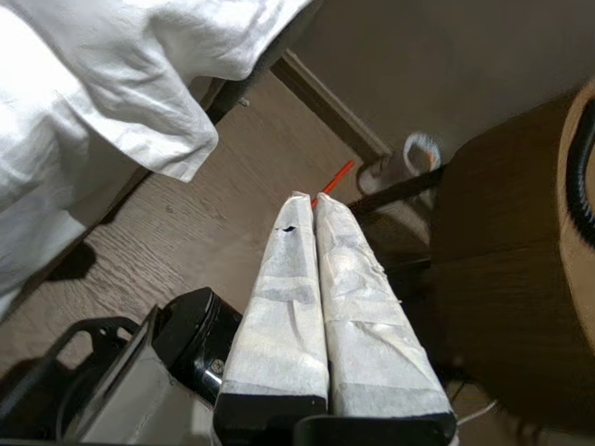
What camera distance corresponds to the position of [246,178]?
36.41 inches

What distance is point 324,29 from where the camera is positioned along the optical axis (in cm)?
87.1

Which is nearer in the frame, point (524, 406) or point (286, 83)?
point (524, 406)

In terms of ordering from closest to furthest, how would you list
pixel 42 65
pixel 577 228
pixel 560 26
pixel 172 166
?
pixel 42 65, pixel 172 166, pixel 577 228, pixel 560 26

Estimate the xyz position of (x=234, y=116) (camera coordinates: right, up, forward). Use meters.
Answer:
(-0.138, 0.232, 0.946)

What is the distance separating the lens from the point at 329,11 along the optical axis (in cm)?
83.1

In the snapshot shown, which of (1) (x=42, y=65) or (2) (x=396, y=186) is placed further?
(2) (x=396, y=186)

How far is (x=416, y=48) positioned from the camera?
802 millimetres

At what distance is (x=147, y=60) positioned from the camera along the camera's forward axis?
25.7cm

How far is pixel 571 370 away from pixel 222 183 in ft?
2.20

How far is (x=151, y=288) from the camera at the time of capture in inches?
30.48

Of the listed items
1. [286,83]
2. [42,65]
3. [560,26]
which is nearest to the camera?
[42,65]

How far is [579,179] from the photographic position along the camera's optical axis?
0.40m

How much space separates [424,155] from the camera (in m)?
0.94

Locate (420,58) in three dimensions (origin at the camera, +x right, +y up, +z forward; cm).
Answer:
(22.3, 29.9, 81.2)

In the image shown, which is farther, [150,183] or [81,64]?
[150,183]

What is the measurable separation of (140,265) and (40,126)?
56.2cm

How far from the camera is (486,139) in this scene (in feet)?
1.74

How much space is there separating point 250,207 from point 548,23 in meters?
0.59

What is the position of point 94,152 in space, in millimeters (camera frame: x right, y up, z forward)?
(-150, 52, 312)

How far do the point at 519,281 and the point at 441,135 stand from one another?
0.58m

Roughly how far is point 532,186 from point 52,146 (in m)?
0.40

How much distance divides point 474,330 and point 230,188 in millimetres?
571
